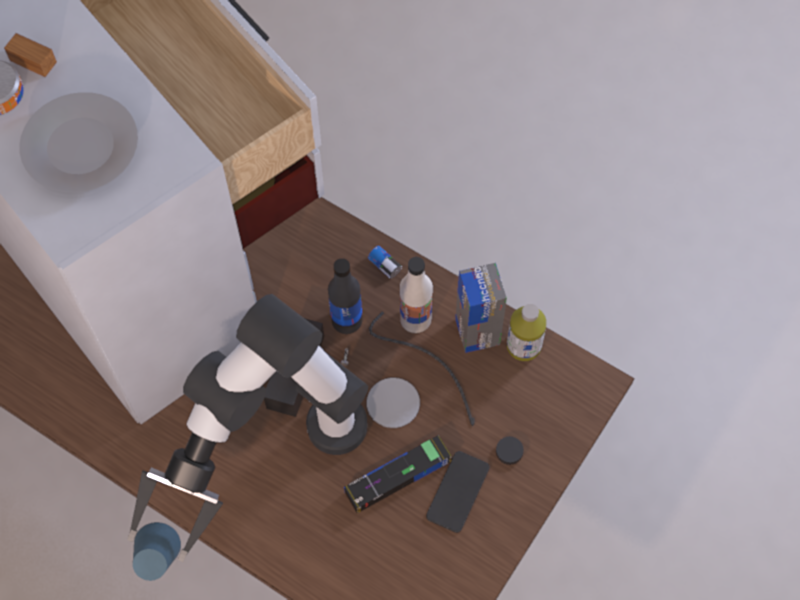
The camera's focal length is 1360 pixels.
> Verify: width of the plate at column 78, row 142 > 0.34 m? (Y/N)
N.
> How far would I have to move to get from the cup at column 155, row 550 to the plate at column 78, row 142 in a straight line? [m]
0.63
